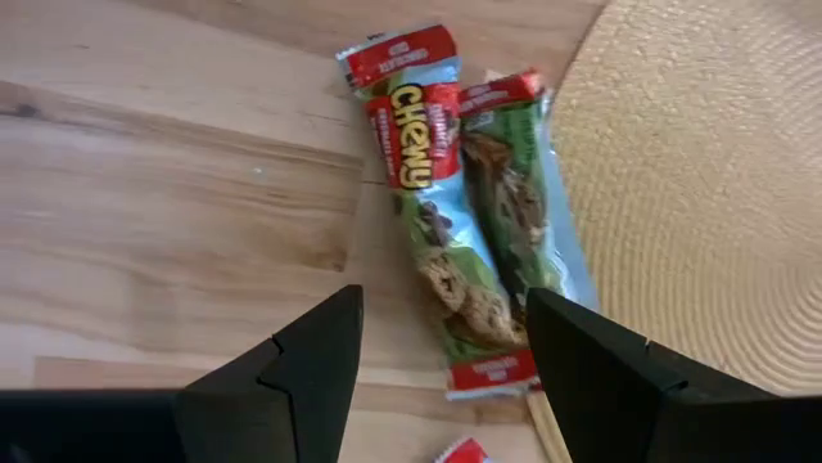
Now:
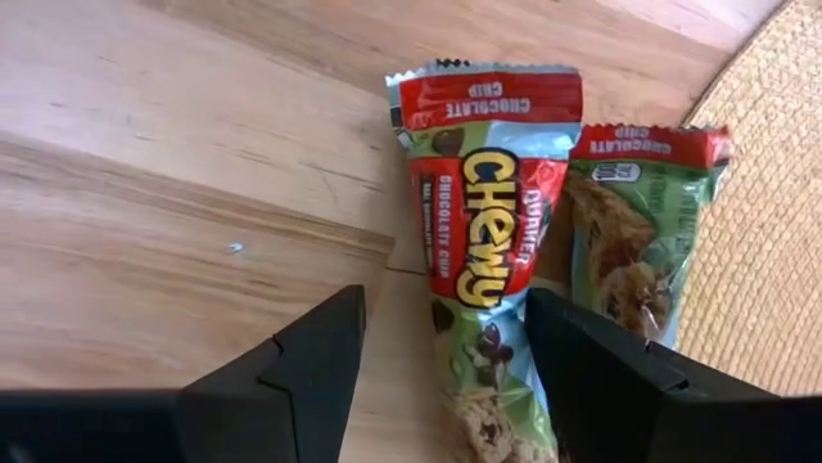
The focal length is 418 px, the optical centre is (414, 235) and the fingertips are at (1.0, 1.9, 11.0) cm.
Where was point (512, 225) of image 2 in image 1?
[427, 130]
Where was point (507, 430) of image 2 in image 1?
[460, 280]
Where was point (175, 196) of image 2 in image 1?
[218, 139]
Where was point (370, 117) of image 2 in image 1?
[335, 77]
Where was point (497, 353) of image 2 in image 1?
[434, 216]
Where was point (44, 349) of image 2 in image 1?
[142, 246]
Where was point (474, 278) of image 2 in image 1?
[408, 169]
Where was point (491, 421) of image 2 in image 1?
[447, 275]
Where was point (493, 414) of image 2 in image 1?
[447, 270]
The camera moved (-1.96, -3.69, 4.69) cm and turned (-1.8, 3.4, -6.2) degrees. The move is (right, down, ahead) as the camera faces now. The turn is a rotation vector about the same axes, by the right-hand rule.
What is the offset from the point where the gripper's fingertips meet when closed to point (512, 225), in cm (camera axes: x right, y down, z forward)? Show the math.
Same point in image 1: (427, 130)
Lens distortion: small
Without the rotation = (427, 130) rotated by (1.8, -3.4, 6.2) degrees = (414, 117)
Parallax in y = 117 − 225 = -108 px
Pixels from centre = 117 − 235 = -118 px
Depth = (focal length × move down − pixels from centre × move ahead) / parallax = (418 × (-3.69) − (-118) × 4.69) / (-108) = (-1542.42 − (-553.42)) / (-108) = -989 / (-108) = 9.2 cm
Right of the camera = (x − centre x) × depth / focal length = (512 − 414) × 9.2 / 418 = 2.2 cm
Down from the camera = (y − centre y) × depth / focal length = (225 − 235) × 9.2 / 418 = -0.2 cm
From the fingertips = (right, down, depth) − fingertips = (2.2, -0.2, 9.2) − (1.0, 1.9, 11.0) = (1.2, -2.1, -1.8) cm
Would the fingertips close on that exact spot? no
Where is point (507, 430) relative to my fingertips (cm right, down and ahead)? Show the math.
Same point in image 1: (460, 280)
Lens distortion: small
Without the rotation = (460, 280) rotated by (1.8, -3.4, 6.2) degrees = (431, 270)
Parallax in y = 270 − 430 = -160 px
Pixels from centre = 270 − 235 = 35 px
Depth = (focal length × move down − pixels from centre × move ahead) / parallax = (418 × (-3.69) − 35 × 4.69) / (-160) = (-1542.42 − 164.15) / (-160) = -1706.57 / (-160) = 10.7 cm
Right of the camera = (x − centre x) × depth / focal length = (507 − 414) × 10.7 / 418 = 2.4 cm
Down from the camera = (y − centre y) × depth / focal length = (430 − 235) × 10.7 / 418 = 5.0 cm
From the fingertips = (right, down, depth) − fingertips = (2.4, 5.0, 10.7) − (1.0, 1.9, 11.0) = (1.4, 3.1, -0.3) cm
Would the fingertips close on that exact spot? no
